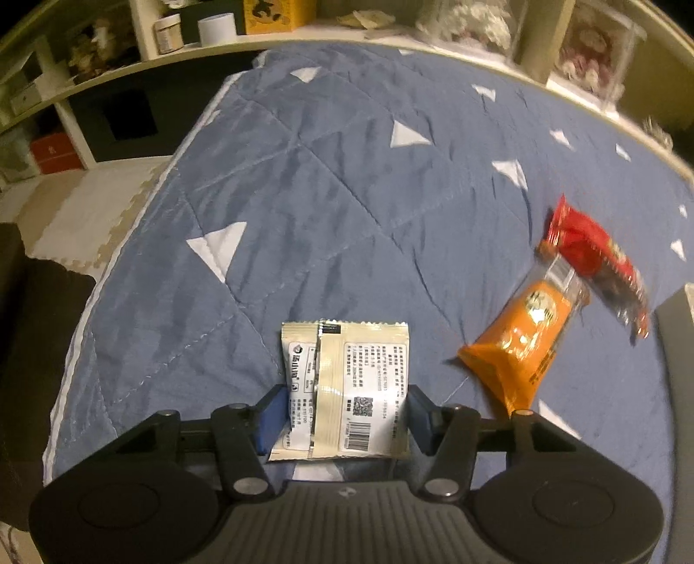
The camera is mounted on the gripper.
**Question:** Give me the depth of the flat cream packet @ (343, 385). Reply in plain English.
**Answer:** The depth of the flat cream packet @ (343, 385) is 13.2 cm.

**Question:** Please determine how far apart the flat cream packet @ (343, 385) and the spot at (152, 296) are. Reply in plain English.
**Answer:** The distance separating the flat cream packet @ (343, 385) and the spot at (152, 296) is roughly 12.3 cm.

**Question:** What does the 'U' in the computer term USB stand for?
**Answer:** Universal

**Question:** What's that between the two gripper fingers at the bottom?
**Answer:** A cream-coloured packet with printed labels

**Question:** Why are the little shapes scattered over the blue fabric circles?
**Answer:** They're actually white triangles, not circles.

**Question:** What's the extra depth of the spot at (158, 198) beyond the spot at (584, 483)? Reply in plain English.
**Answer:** Behind the spot at (584, 483), at a greater camera distance, sits the spot at (158, 198), by 15.5 cm.

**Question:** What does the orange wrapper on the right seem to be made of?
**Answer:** It looks like thin, shiny plastic film.

